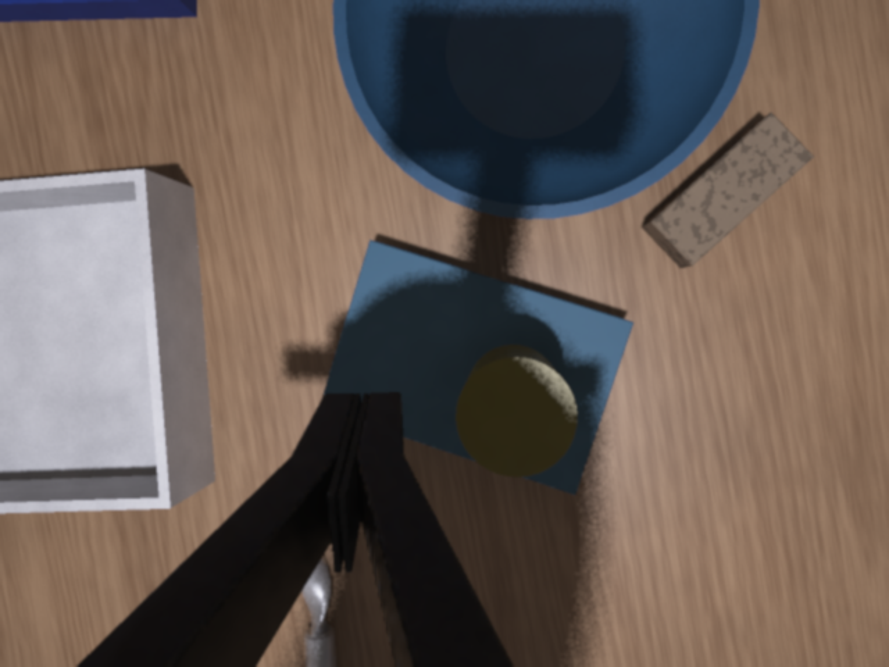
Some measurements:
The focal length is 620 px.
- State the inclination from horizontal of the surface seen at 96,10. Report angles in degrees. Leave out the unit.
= 90
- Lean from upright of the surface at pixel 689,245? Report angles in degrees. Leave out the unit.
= 89
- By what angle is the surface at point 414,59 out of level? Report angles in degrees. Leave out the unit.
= 42
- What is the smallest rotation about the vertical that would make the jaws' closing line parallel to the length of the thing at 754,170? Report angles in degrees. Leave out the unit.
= 42
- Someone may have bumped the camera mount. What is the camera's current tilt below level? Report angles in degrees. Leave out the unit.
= 84
